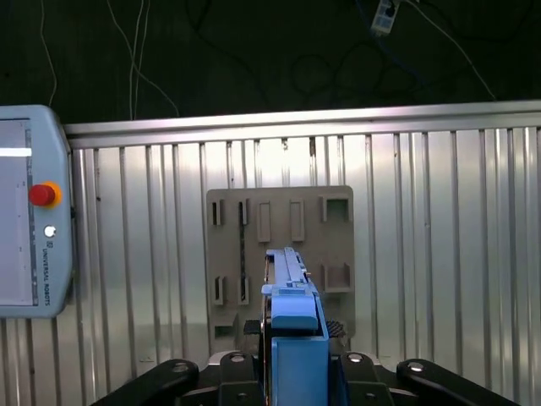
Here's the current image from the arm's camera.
<question>From where this photo was taken, how far away is pixel (448, 319)?</question>
<answer>About 476 millimetres.</answer>
<question>What is the Euclidean distance between pixel (309, 348) and pixel (336, 293)?</question>
<answer>371 millimetres</answer>
<question>Which lies at the greater depth: pixel (336, 293) or pixel (309, 348)?</question>
<answer>Pixel (336, 293).</answer>
